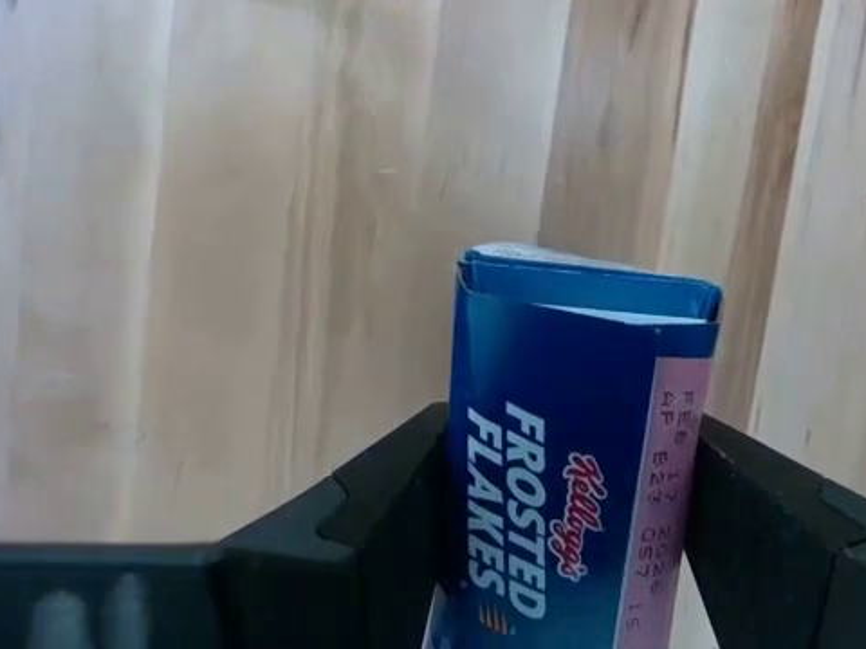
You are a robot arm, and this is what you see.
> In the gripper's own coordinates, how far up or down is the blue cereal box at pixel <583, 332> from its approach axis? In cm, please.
Up by 2.8 cm.
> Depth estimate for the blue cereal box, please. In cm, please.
7.9 cm.
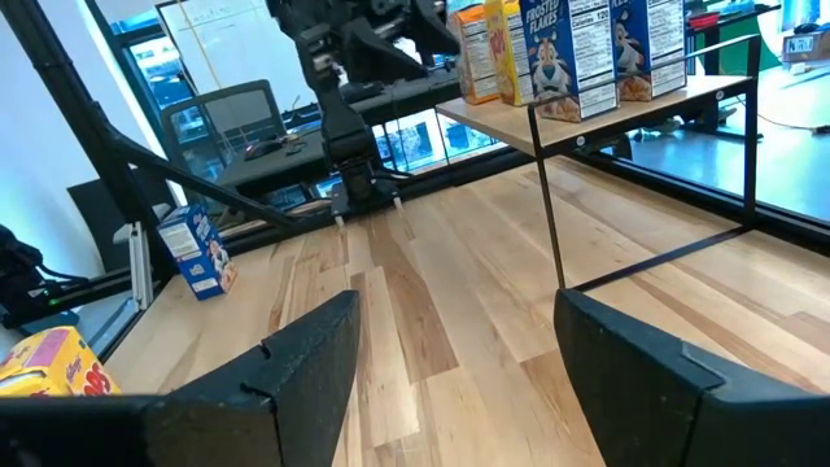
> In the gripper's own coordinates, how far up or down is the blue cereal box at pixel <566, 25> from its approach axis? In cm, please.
Up by 9.5 cm.
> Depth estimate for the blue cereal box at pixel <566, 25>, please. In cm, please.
33.8 cm.
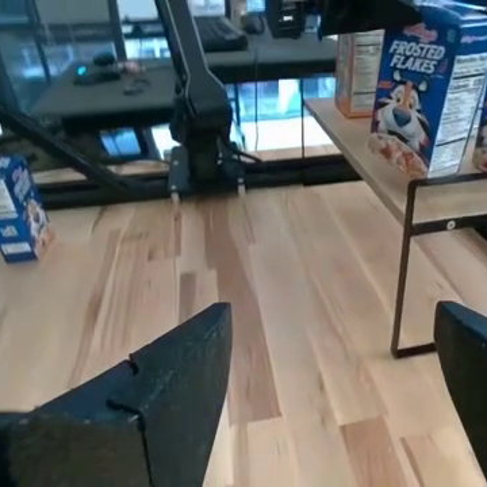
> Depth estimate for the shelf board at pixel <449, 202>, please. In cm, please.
37.3 cm.
